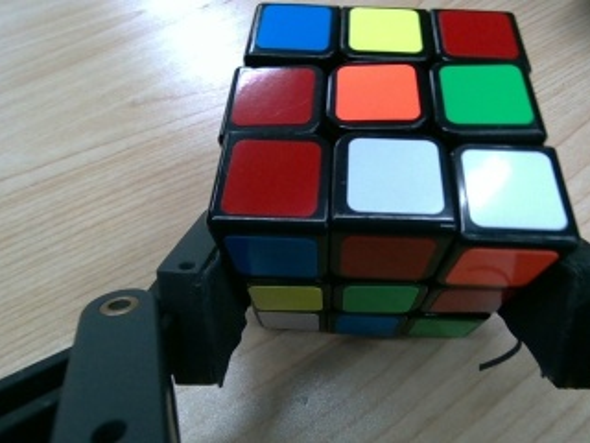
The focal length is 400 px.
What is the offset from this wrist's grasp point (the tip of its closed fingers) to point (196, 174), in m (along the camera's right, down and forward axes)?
(-0.052, -0.024, 0.028)

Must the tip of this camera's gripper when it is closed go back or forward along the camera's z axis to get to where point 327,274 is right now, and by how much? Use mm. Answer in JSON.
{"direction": "back", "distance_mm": 46}

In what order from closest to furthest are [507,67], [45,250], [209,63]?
1. [507,67]
2. [45,250]
3. [209,63]

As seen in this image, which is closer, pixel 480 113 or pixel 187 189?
pixel 480 113

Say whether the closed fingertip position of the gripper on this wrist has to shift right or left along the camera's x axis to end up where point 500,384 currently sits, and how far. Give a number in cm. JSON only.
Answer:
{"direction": "right", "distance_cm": 3.3}

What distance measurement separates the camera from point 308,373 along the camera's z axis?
0.10m

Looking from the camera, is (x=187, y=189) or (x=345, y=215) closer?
(x=345, y=215)

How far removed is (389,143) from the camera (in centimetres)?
6.0

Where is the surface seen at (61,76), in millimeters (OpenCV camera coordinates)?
(-97, -60, 174)

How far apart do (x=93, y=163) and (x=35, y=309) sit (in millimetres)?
53

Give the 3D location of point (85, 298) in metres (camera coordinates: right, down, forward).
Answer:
(-0.061, 0.022, 0.121)

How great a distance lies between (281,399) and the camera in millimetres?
101

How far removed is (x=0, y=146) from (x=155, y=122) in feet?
0.19

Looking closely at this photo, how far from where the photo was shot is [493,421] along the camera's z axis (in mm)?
93

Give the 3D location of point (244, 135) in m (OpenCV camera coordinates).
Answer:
(-0.008, -0.014, 0.064)

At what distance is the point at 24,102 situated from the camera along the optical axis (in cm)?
16.7

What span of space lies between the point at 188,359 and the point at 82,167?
4.14 inches

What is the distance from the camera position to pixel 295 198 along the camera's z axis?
2.26 inches

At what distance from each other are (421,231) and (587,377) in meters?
0.04

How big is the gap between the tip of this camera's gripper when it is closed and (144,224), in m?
0.07

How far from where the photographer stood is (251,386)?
0.10 m

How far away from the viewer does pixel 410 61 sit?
0.07m

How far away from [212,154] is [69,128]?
0.06m

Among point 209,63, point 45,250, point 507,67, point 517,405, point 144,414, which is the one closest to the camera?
point 144,414

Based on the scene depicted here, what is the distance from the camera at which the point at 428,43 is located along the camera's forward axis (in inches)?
2.80

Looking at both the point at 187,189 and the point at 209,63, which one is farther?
the point at 209,63
